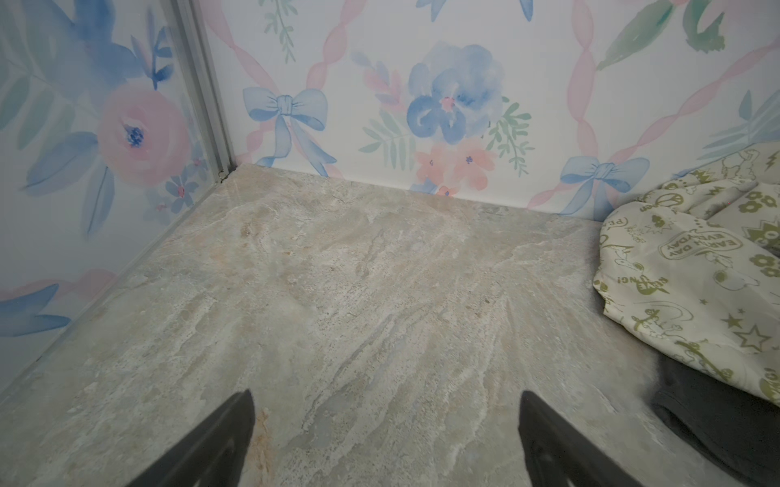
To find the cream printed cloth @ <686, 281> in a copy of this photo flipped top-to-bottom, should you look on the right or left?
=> right
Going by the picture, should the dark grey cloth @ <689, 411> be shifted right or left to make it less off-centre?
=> left
